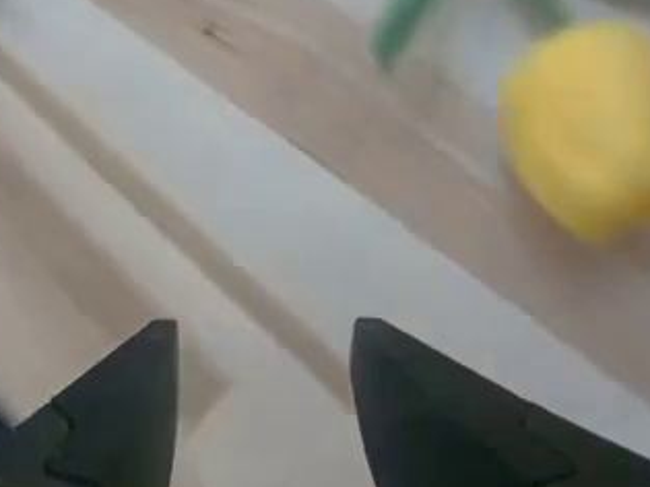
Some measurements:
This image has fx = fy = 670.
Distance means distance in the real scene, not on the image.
the point at (126,133) ↔ the point at (523,345) distance: 13.0 cm.
greater camera distance (the point at (126,133), the point at (527,345)): The point at (126,133).
the point at (225,236) depth: 18.8 cm.
